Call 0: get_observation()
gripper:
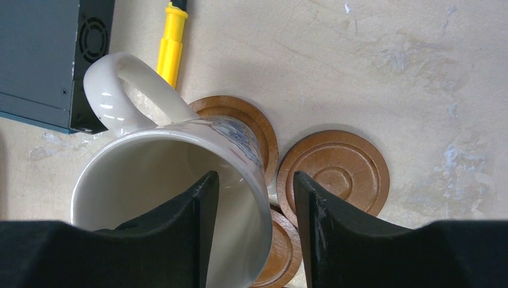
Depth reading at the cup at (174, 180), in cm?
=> approximately 20.6 cm
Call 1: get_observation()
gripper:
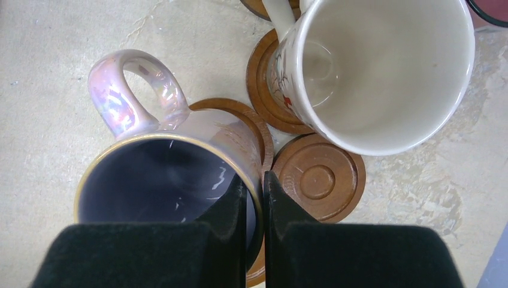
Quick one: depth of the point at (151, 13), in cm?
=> approximately 23.5 cm
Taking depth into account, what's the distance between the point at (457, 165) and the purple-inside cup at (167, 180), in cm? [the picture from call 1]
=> approximately 33.6 cm
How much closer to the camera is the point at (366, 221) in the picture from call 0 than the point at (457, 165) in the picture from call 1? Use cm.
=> 23.8 cm
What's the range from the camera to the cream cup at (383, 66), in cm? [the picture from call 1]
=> approximately 18.7 cm
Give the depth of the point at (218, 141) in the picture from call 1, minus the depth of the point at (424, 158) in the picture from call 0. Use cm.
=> -13.4 cm
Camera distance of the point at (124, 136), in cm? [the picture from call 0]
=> approximately 10.8 cm
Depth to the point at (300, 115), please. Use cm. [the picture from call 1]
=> approximately 14.6 cm
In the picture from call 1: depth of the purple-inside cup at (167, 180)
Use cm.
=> approximately 16.9 cm
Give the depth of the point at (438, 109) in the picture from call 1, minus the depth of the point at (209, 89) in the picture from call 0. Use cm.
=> -10.6 cm
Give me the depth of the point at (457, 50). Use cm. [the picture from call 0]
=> approximately 23.0 cm
